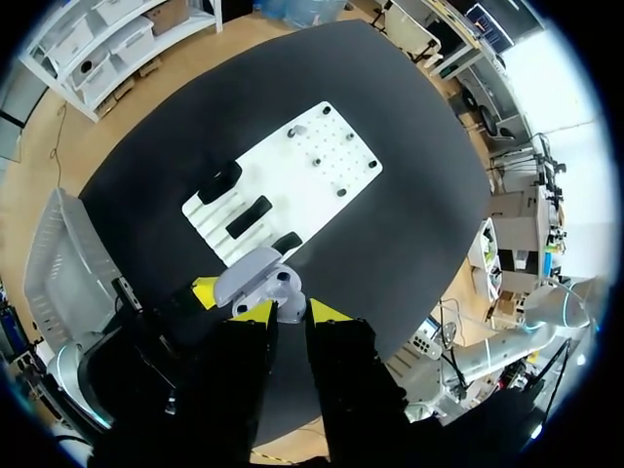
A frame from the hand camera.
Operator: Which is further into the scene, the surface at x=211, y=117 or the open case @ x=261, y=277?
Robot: The surface at x=211, y=117
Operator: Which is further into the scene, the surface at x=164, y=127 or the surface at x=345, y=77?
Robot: The surface at x=345, y=77
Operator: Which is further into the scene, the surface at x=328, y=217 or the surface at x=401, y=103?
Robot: The surface at x=401, y=103
